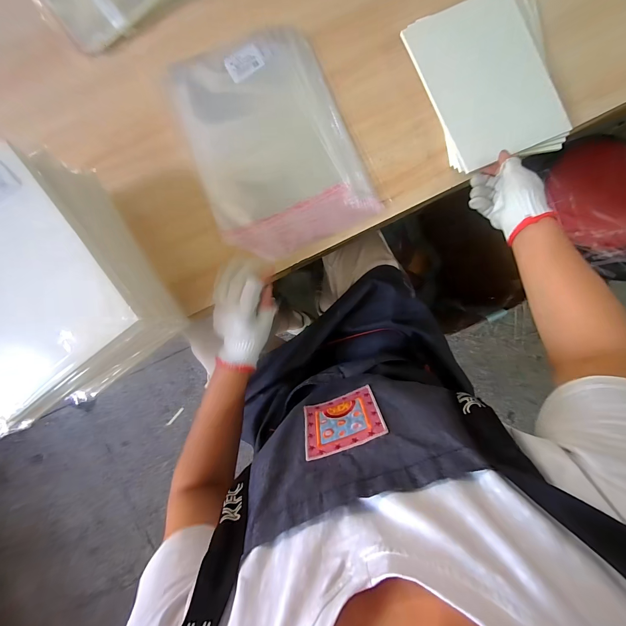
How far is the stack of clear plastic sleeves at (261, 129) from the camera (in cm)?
48.8
